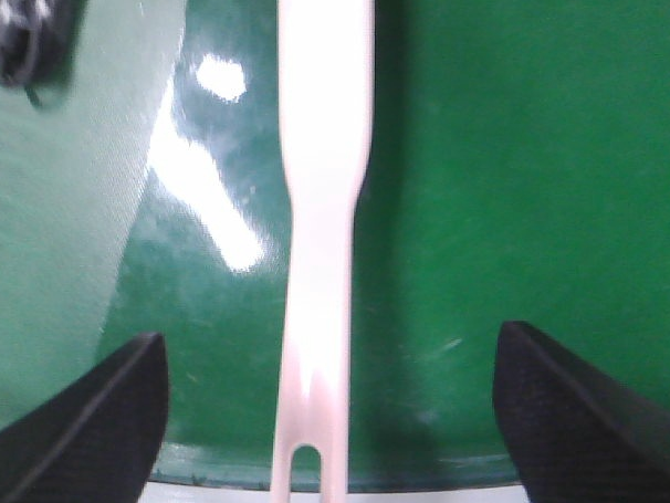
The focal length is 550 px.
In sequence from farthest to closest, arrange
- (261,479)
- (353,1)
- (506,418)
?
1. (261,479)
2. (353,1)
3. (506,418)

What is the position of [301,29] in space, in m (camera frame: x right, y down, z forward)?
(-0.014, -0.090, 0.219)

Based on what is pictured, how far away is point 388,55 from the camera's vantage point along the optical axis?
27.3 cm

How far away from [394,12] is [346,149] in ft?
0.35

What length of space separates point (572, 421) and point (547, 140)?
0.20 m

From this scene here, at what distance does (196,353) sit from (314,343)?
9.7 cm

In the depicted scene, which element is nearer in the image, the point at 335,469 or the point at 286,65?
the point at 335,469

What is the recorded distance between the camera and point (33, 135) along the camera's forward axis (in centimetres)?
27.8

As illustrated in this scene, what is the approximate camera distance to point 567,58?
10.56 inches

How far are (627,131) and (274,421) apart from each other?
0.22m

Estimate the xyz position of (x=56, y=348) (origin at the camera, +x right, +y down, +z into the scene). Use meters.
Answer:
(-0.137, 0.048, 0.272)

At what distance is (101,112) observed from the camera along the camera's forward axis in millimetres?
277

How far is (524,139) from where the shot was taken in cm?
26.7

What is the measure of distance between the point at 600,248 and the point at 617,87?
78 mm

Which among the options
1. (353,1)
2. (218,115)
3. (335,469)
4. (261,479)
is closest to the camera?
(335,469)

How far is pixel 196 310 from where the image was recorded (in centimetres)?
27.1

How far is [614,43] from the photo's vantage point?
0.877ft

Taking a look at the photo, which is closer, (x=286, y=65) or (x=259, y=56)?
(x=286, y=65)

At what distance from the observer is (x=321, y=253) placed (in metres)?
0.20

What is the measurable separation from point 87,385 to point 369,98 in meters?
0.16

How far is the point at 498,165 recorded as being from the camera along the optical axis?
26.7cm

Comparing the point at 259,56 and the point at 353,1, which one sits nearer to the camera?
the point at 353,1

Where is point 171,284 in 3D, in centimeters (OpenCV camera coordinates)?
(-8.1, 1.6, 27.2)
